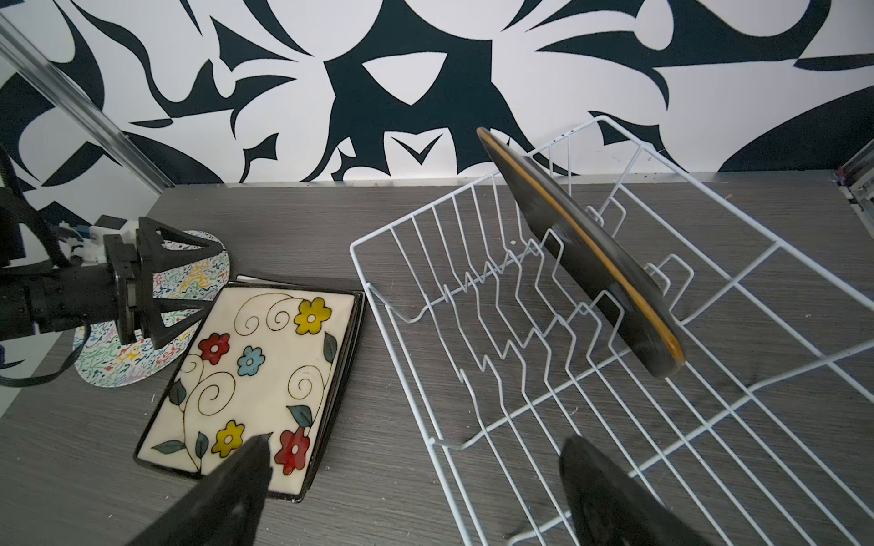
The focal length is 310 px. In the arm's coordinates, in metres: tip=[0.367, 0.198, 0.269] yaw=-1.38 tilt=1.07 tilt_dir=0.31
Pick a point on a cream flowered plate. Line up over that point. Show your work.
Cream flowered plate: pixel (255, 378)
Where the gripper would land: (470, 482)
Offset right in the picture ≈ -0.239 m
Offset up in the picture ≈ 0.099 m
Picture right, in the arm's axes = (cos(yaw), sin(yaw)) = (cos(-1.38), sin(-1.38)) = (0.190, -0.982)
Picture up, in the arm's axes = (-sin(yaw), cos(yaw)) = (0.982, 0.190)
Move = offset right × picture right + offset up × picture up = -0.239 × (0.190, -0.982) + 0.099 × (0.982, 0.190) = (0.052, 0.254) m
Target = tip + move = (0.367, 0.198) + (0.052, 0.254) = (0.419, 0.452) m
Distance to move = √(0.052² + 0.254²) = 0.259 m
Lined up already (within 0.02 m)? 0.259 ≥ 0.02, so no
